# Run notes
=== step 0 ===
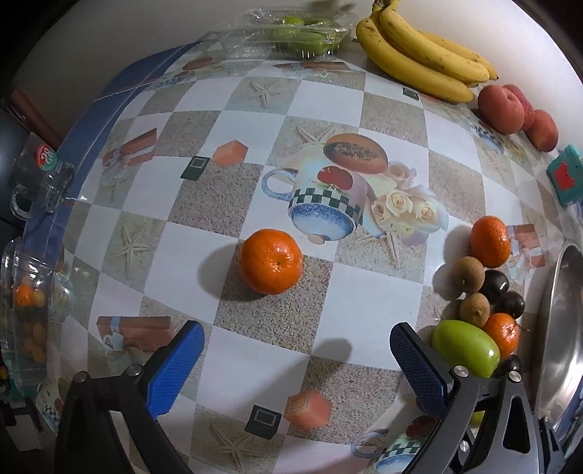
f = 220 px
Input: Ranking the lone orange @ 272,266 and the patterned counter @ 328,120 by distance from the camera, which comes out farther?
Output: patterned counter
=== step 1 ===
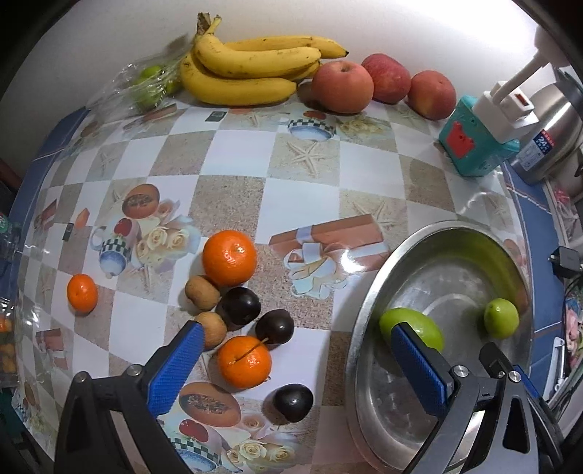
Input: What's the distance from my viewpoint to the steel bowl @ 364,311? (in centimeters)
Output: 13.5
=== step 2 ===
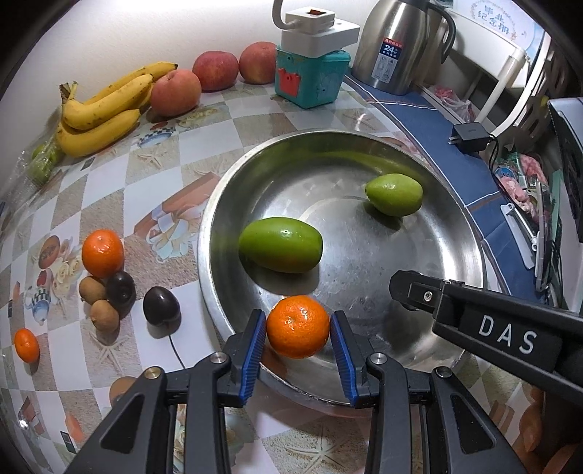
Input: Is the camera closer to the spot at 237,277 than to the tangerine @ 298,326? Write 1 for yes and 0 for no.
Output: 0
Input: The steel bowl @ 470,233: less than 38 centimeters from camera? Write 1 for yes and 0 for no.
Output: 1
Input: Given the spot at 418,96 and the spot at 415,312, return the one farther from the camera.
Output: spot at 418,96
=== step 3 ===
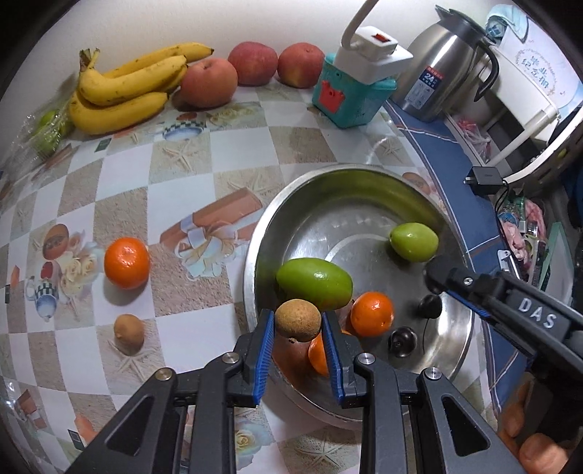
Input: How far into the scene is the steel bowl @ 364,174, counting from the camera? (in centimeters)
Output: 20.0
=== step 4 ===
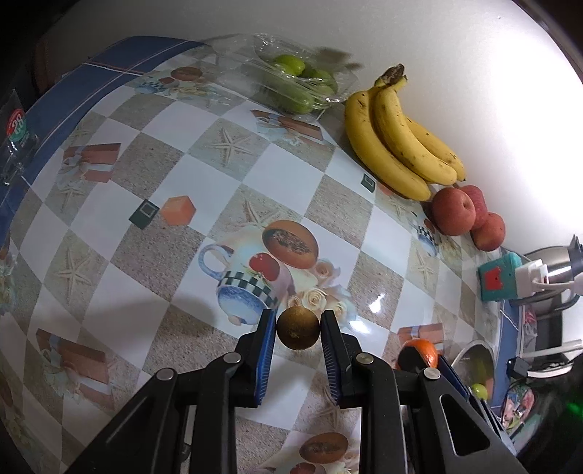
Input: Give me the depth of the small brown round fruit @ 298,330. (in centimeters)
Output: 11.5
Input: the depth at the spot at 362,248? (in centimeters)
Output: 22.4
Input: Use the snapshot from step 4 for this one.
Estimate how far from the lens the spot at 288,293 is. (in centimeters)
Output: 18.7
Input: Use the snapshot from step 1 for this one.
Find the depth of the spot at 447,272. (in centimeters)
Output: 17.7
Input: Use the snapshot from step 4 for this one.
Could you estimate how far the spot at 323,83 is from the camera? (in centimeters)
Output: 22.7
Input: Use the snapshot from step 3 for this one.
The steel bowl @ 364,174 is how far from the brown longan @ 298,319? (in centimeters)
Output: 15.6
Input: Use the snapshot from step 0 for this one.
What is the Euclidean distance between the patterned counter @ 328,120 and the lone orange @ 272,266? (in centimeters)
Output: 14.5
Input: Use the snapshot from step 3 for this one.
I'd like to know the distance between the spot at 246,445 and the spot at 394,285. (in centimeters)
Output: 20.0
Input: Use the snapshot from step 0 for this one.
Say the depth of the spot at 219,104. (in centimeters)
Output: 18.5
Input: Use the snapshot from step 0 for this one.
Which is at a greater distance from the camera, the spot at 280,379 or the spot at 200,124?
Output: spot at 200,124
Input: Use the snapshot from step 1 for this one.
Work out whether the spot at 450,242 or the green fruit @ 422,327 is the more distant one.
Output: spot at 450,242
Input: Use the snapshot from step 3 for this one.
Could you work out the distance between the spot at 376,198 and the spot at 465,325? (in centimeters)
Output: 16.9
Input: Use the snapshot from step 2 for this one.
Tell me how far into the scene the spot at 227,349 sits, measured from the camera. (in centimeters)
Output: 8.4
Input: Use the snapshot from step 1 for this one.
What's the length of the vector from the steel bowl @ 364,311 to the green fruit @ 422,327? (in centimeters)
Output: 4.8
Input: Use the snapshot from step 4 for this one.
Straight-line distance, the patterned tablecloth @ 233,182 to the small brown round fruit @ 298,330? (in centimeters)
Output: 14.7
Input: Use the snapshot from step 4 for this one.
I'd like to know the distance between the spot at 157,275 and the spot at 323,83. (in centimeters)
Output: 29.2
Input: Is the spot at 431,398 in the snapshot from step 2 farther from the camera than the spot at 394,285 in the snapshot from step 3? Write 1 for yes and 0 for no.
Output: 0
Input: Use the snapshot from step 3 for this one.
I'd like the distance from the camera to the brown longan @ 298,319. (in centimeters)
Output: 11.4
